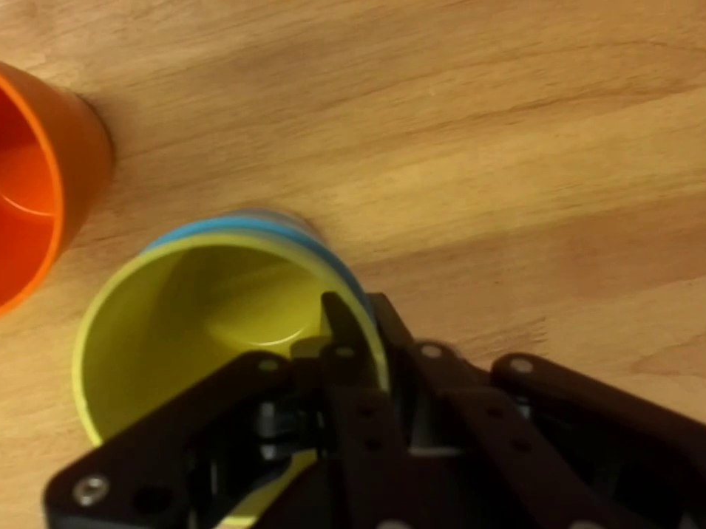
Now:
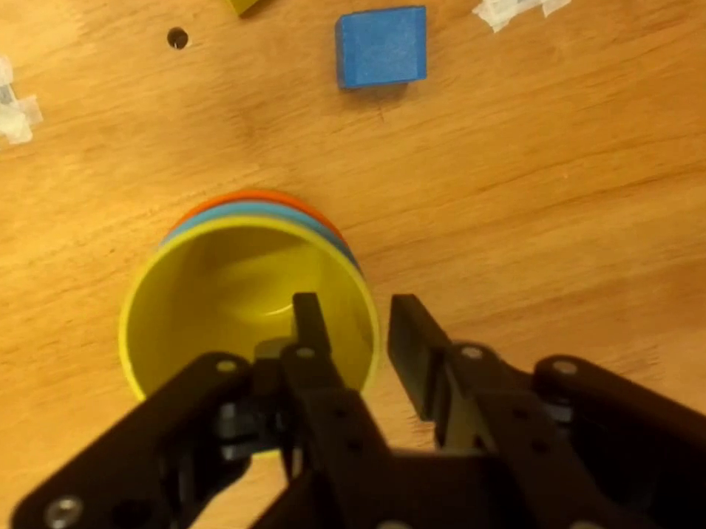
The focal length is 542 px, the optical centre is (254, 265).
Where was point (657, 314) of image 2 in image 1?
[545, 279]
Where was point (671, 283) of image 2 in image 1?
[563, 240]
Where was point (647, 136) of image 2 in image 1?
[535, 44]
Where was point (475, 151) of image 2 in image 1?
[319, 52]
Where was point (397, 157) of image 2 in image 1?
[220, 54]
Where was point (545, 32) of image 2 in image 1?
out of view
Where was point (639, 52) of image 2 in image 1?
out of view
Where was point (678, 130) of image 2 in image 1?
[575, 38]
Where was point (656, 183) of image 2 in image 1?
[547, 109]
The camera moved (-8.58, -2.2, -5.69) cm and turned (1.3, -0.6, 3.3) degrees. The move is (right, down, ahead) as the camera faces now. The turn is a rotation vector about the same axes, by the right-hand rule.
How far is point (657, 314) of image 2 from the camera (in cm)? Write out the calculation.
Match in image 1: (545, 279)
Lens distortion: small
Corrected for the turn = (545, 279) rotated by (-1.3, 0.6, -3.3) degrees = (553, 274)
Disparity in x = 553 - 657 = -104 px
Pixels from centre = 553 - 254 = 299 px
Depth = (focal length * move right - pixels from centre * move ahead) / disparity = (542 * (-8.58) - 299 * (-5.69)) / (-104) = (-4650.36 - (-1701.31)) / (-104) = -2949.05 / (-104) = 28.4 cm
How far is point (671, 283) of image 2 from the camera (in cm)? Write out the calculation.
Match in image 1: (563, 240)
Lens distortion: small
Corrected for the turn = (563, 240) rotated by (-1.3, 0.6, -3.3) degrees = (569, 234)
Disparity in x = 569 - 671 = -102 px
Pixels from centre = 569 - 254 = 315 px
Depth = (focal length * move right - pixels from centre * move ahead) / disparity = (542 * (-8.58) - 315 * (-5.69)) / (-102) = (-4650.36 - (-1792.35)) / (-102) = -2858.01 / (-102) = 28.0 cm
